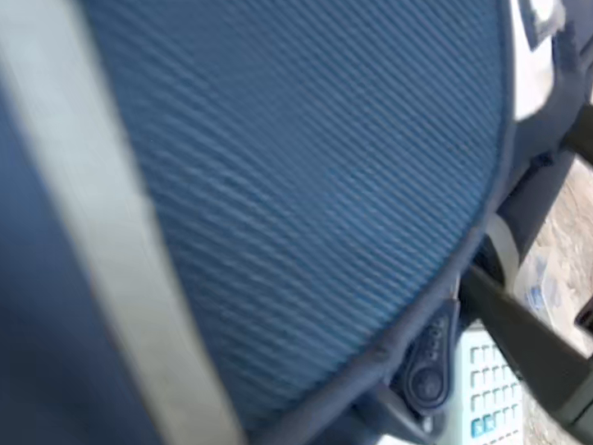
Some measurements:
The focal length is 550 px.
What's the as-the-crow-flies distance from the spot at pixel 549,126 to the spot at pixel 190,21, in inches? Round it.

6

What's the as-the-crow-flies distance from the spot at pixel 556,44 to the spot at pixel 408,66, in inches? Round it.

4

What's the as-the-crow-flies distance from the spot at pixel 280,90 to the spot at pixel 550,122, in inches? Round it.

5

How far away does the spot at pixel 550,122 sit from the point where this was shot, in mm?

181

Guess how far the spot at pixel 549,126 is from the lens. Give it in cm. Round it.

18

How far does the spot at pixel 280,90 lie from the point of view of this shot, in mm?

82

